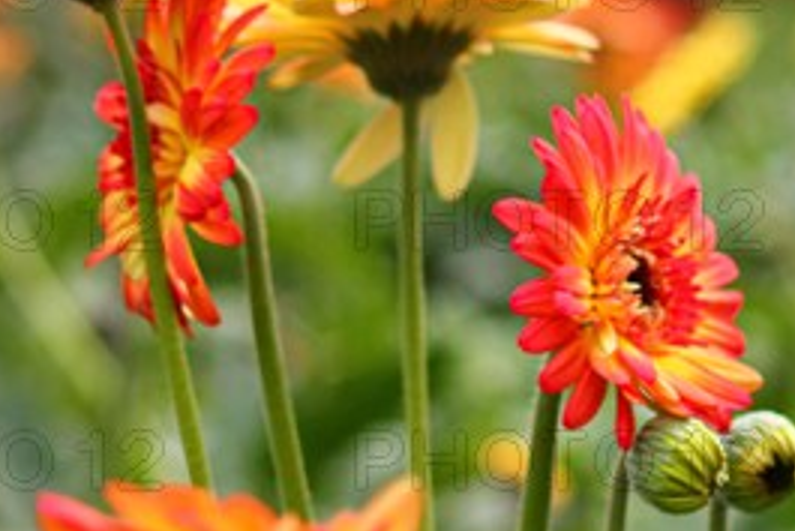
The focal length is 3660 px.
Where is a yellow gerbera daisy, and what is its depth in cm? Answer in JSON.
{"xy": [415, 40], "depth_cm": 85.1}
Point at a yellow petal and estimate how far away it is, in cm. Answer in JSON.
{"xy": [454, 136], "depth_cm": 88.7}
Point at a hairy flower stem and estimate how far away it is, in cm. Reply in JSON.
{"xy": [154, 253], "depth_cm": 80.3}
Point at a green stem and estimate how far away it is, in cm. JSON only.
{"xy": [301, 508], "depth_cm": 82.6}
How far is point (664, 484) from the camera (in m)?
0.797
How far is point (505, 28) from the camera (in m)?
0.854
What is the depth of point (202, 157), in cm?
82.1
